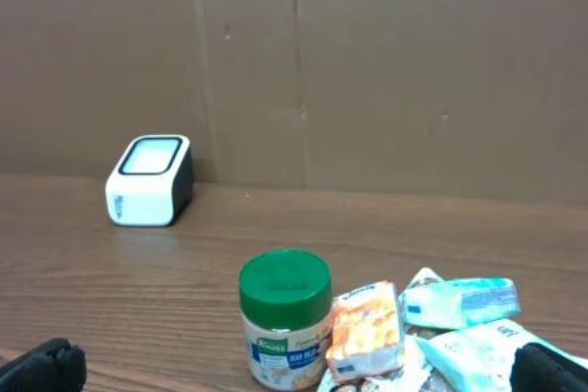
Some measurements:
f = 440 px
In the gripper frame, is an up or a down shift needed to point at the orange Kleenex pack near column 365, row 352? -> It's down.
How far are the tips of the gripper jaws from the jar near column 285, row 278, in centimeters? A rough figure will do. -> Approximately 21 centimeters.
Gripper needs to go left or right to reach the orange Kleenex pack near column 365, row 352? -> The answer is right.
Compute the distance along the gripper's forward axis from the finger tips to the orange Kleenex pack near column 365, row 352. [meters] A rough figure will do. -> Around 0.14 meters to go.
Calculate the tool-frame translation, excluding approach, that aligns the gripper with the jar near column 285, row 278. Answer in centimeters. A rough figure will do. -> The gripper should go 2 centimeters left and 10 centimeters down.
